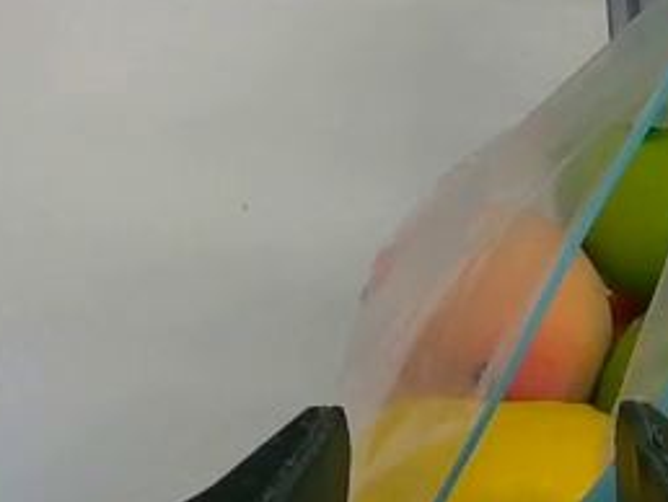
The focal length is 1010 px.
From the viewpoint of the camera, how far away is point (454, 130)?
55.5 cm

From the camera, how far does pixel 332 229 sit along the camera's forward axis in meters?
0.515

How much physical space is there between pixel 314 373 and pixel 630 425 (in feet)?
1.102

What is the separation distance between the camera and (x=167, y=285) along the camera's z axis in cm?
49.5

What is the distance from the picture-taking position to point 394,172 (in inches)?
21.13

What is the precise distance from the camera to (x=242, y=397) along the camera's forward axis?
0.458m

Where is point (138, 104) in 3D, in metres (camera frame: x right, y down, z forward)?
(-0.103, -0.078, 0.567)

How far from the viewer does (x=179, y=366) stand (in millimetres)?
468

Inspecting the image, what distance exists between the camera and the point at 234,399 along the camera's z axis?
458mm

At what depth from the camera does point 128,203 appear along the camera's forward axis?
20.69 inches

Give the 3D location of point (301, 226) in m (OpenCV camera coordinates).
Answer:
(-0.015, -0.012, 0.515)

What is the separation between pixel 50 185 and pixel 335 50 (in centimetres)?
17.5

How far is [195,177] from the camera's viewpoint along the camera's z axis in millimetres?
536

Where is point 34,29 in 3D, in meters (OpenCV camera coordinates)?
(-0.166, -0.124, 0.602)

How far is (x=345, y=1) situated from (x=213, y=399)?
276 mm
